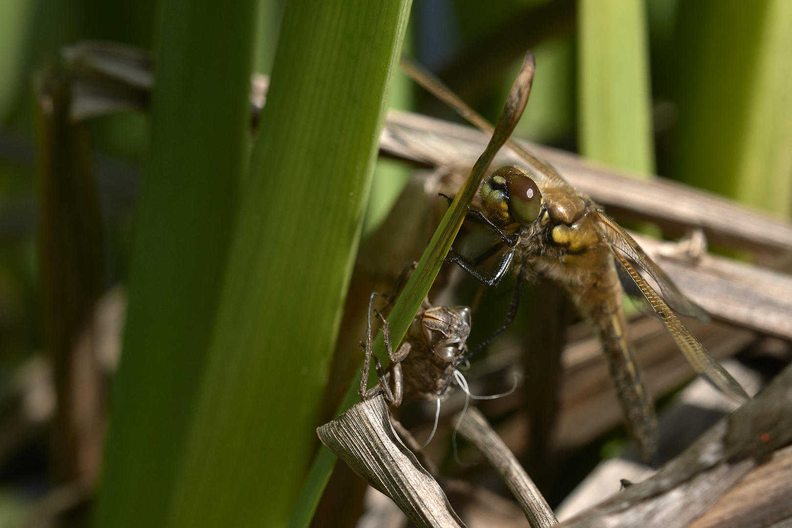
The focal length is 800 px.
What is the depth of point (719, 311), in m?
0.079
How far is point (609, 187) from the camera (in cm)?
8.4
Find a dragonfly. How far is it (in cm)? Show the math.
Position in the image: (577, 265)
Edges: (403, 56), (739, 401)
Size in pixels = sqrt((739 - 403)**2 + (401 - 56)**2) = 482 px
Actual size ~ 4.7 cm
Depth = focal length * actual size / size in pixels = 800 * 4.7 / 482 = 7.8 cm
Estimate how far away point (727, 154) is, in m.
0.096
